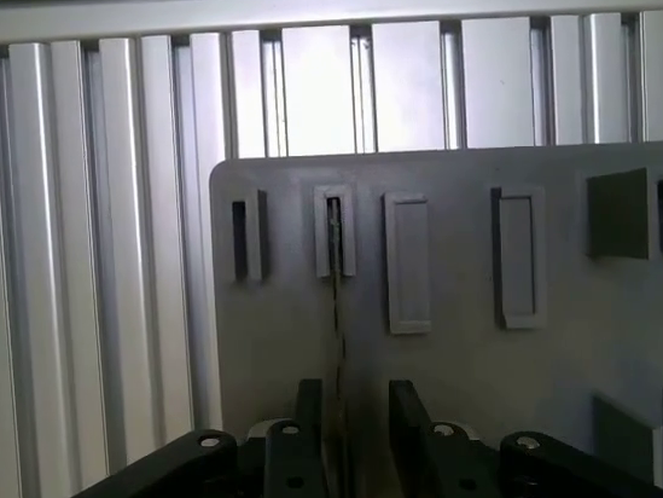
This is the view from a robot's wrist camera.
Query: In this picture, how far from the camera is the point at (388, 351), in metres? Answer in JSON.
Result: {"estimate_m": 0.204}
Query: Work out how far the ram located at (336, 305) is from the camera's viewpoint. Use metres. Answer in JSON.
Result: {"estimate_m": 0.200}
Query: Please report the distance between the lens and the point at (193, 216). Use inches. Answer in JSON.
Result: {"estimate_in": 8.3}
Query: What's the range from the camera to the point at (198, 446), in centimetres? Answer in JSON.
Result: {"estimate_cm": 9.7}
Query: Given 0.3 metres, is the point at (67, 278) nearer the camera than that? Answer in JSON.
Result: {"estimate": true}
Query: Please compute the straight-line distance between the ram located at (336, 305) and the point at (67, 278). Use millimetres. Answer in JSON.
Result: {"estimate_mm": 120}
